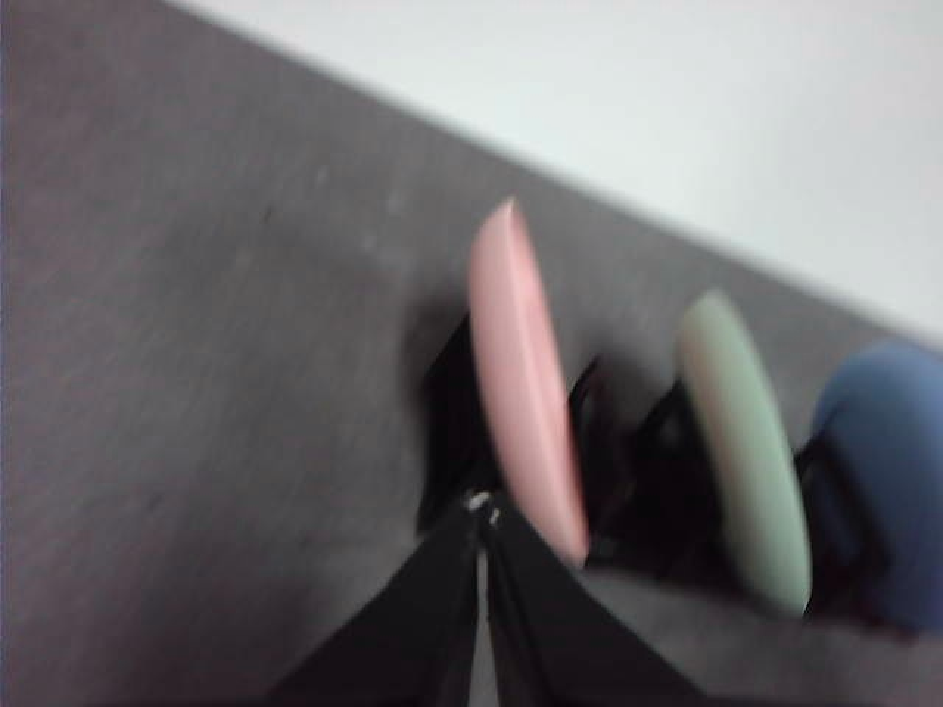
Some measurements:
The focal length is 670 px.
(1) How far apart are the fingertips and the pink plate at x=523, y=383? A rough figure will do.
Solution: 16 centimeters.
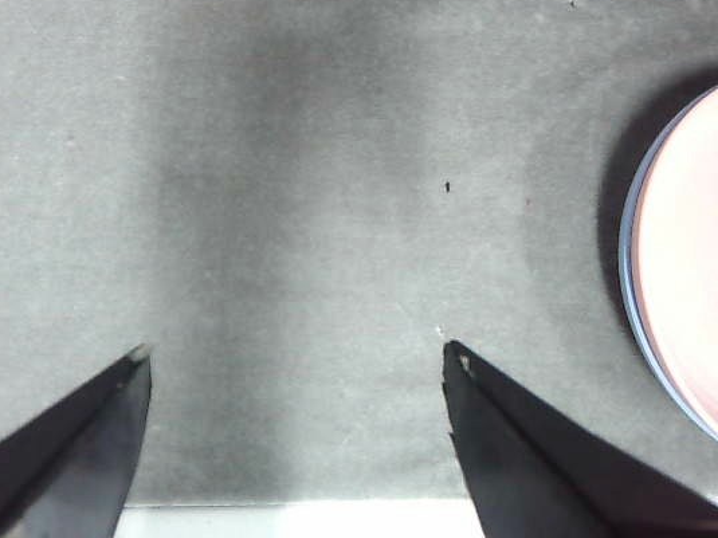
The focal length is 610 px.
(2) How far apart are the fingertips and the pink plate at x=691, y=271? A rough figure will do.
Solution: 28 centimeters.
